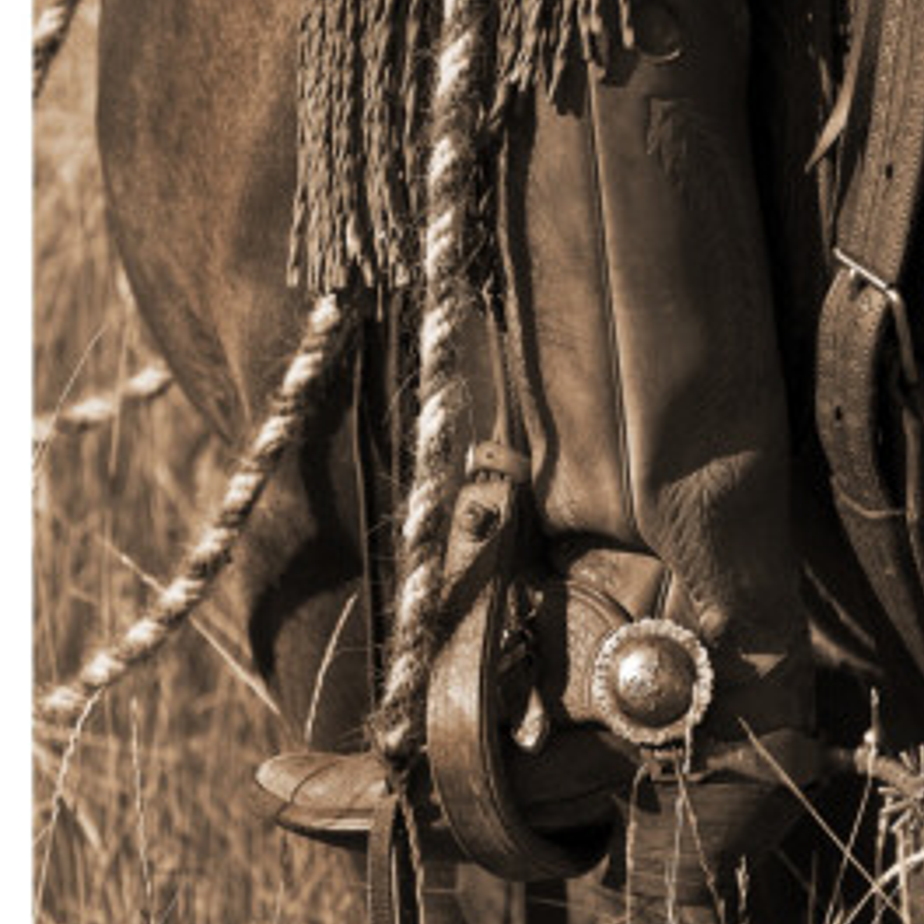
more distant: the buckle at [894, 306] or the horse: the horse
